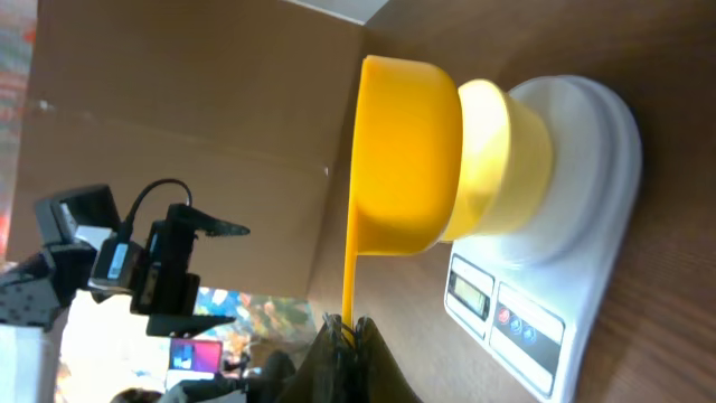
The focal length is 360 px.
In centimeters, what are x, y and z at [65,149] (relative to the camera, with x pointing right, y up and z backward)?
(-70.9, 12.6, -88.1)

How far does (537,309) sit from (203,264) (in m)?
0.959

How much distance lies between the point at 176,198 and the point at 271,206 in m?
0.251

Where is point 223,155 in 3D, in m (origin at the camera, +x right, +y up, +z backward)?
(-0.357, 0.125, -0.984)

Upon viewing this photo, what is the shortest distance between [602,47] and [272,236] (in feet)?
3.042

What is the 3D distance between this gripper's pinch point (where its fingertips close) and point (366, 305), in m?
0.545

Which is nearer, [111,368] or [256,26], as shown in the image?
[256,26]

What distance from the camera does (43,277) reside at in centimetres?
38.7

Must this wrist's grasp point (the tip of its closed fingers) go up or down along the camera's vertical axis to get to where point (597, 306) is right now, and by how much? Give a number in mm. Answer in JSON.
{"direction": "down", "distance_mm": 30}

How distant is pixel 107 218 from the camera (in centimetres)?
40.4

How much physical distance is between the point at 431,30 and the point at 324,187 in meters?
0.590

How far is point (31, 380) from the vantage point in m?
0.415

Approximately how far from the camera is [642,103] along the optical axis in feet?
0.753

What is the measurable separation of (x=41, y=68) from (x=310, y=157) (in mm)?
660

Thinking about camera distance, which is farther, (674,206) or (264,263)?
(264,263)

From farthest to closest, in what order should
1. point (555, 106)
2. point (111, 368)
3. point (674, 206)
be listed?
point (111, 368)
point (555, 106)
point (674, 206)

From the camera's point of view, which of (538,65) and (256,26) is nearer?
(538,65)

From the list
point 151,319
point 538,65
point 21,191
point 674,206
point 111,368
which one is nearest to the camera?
point 674,206

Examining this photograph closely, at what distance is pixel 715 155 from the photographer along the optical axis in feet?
0.619

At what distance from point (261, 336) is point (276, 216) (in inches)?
82.21

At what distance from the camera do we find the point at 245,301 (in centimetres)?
277.7

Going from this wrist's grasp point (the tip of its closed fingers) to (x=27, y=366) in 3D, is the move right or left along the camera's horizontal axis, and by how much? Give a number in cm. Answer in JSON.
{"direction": "left", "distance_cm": 37.2}

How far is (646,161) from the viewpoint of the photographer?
0.723ft

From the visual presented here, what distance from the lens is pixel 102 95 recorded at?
0.880 meters

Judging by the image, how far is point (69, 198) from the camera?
383 millimetres

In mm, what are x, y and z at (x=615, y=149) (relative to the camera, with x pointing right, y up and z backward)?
(154, 30, -213)

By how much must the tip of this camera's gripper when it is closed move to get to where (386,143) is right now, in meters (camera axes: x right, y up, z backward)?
(0.009, 0.051, -0.011)
